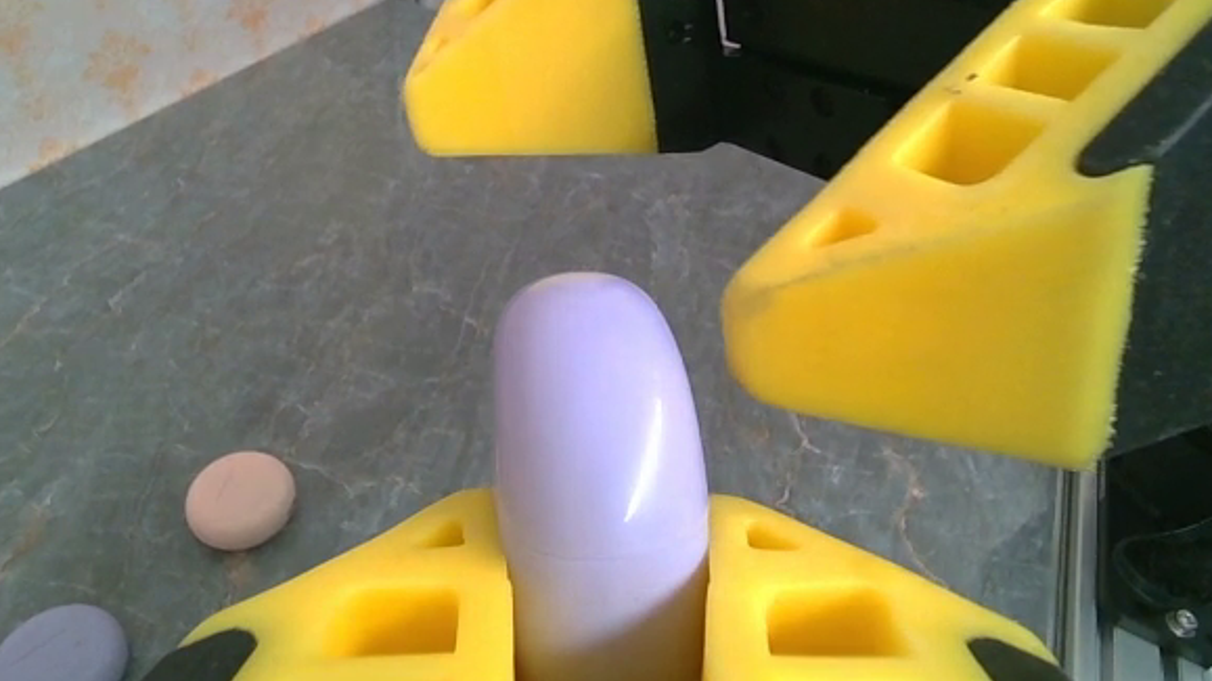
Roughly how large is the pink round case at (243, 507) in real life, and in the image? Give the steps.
Physical size ≈ 4.9 cm
Edges: (215, 459), (265, 542)
Size in pixels = √((265 - 215)² + (542 - 459)²) = 97 px
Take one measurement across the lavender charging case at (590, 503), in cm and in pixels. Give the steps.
Physical size ≈ 1.9 cm
Edges: (497, 503), (706, 503)
Size in pixels = 706 - 497 = 209 px
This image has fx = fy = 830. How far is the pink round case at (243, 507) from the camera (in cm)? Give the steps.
Distance from the camera = focal length · physical size / size in pixels = 830 · 4.9 / 97 = 41.9 cm
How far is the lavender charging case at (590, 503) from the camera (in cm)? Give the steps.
Distance from the camera = focal length · physical size / size in pixels = 830 · 1.9 / 209 = 7.5 cm
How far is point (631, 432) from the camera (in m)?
0.072
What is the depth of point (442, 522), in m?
0.079
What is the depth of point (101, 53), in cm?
63.4
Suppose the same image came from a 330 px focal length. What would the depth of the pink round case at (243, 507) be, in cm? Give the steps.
Distance from the camera = focal length · physical size / size in pixels = 330 · 4.9 / 97 = 16.7 cm
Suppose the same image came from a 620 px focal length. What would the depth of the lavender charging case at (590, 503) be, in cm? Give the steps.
Distance from the camera = focal length · physical size / size in pixels = 620 · 1.9 / 209 = 5.6 cm
